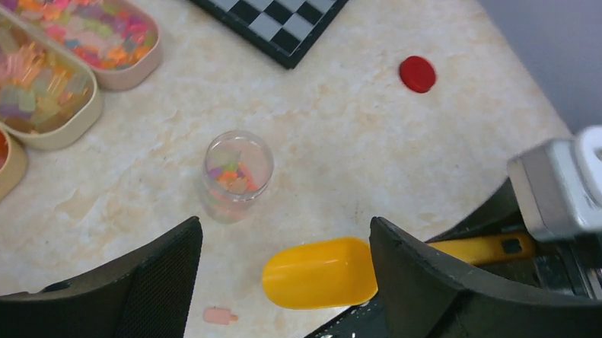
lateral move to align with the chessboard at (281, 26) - Left: 0.7 centimeters
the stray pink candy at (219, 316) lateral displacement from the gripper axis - Left: 7.3 centimeters
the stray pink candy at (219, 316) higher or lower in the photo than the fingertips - Lower
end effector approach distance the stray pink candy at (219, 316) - 3.8 centimeters
